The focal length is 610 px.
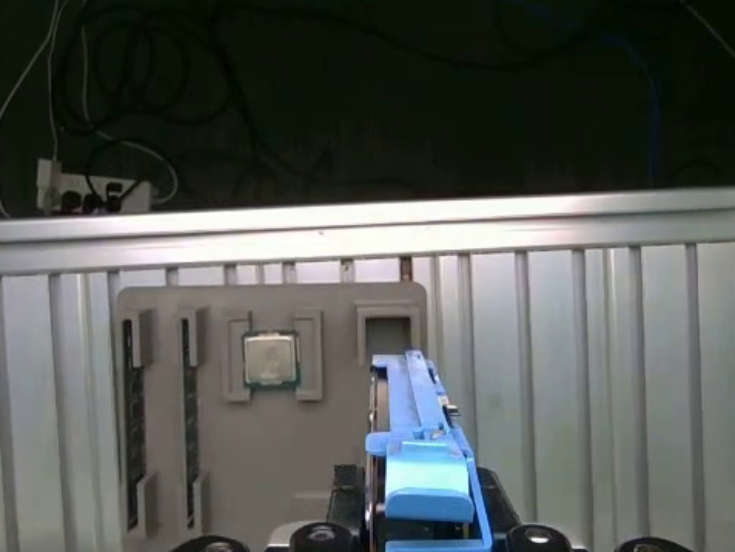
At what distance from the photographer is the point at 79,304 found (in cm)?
41.7

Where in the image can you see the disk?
(409,397)

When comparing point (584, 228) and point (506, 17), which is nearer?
point (584, 228)

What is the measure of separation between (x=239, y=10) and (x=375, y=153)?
0.40 m

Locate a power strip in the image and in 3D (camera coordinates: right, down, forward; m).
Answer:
[91,195], at (-0.553, -0.162, 1.221)

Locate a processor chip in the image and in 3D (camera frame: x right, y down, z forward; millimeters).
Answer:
[268,360], at (-64, 54, 399)

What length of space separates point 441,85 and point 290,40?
12.70 inches

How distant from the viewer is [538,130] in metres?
1.25

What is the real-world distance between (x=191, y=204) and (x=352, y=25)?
19.35 inches

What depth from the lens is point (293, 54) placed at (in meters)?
1.23

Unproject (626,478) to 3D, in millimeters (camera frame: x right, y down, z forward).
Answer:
(183, 143, 429)

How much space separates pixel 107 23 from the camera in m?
1.23

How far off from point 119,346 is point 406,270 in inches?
7.56

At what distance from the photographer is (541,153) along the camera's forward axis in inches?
49.43

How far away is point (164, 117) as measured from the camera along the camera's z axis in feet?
4.06

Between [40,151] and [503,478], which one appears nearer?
[503,478]

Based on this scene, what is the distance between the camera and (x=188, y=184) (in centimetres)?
124.4

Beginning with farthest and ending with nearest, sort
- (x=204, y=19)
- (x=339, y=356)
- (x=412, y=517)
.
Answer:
(x=204, y=19) → (x=339, y=356) → (x=412, y=517)

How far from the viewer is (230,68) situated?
4.051ft

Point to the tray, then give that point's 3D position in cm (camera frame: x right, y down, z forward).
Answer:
(268,481), at (-6.6, 13.8, 41.5)

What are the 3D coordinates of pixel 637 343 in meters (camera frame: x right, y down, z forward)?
(0.189, 0.047, 0.424)
